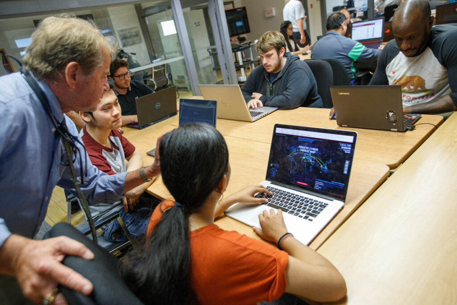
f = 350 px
Question: What's the range from the camera to the silver laptop located at (x=304, y=178)? In cm, please. Round it. Just the number.
Answer: 123

Question: How wide does the silver laptop located at (x=304, y=178) measure? In cm, please. Round it. Just the number.
Answer: 30

Question: Can u tell how long the laptop keyboard located at (x=293, y=203) is
In cm, please. Round it. Just the number.
Answer: 23

Question: How long is the silver laptop located at (x=304, y=178) physically? In cm, please. Round it. Just the number.
Answer: 42

